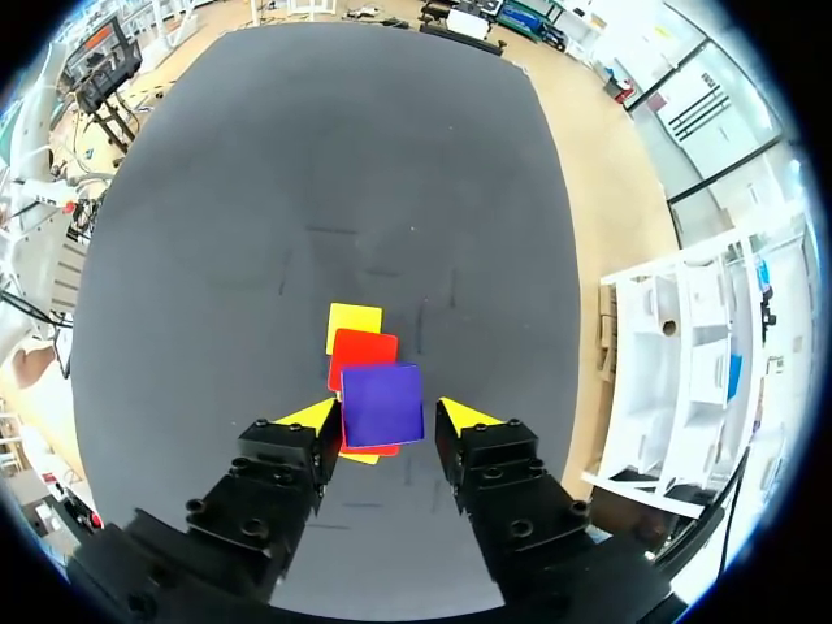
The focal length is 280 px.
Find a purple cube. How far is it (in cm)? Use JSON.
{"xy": [382, 395], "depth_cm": 9.5}
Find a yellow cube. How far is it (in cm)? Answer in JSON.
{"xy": [345, 317], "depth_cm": 15.7}
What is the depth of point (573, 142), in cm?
133.2
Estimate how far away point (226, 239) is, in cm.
23.2
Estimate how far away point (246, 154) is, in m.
0.249
